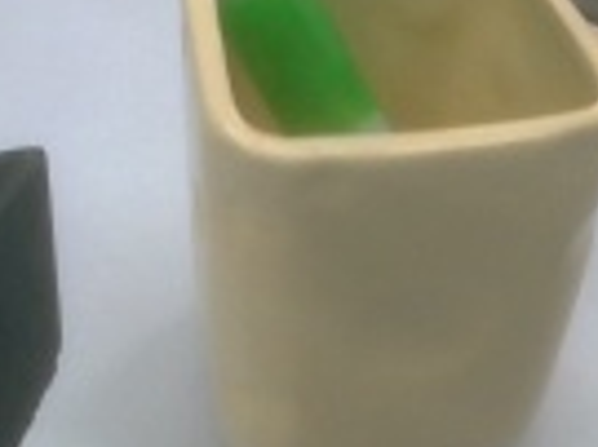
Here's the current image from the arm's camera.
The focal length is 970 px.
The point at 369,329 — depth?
Roughly 20.1 cm.
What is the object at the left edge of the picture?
It is a dark grey object with flat sides and angular edges, only partly in view.
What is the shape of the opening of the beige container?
The opening is roughly rectangular with rounded corners.
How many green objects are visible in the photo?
There is one green object visible.
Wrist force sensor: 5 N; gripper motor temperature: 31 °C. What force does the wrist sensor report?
5 N.
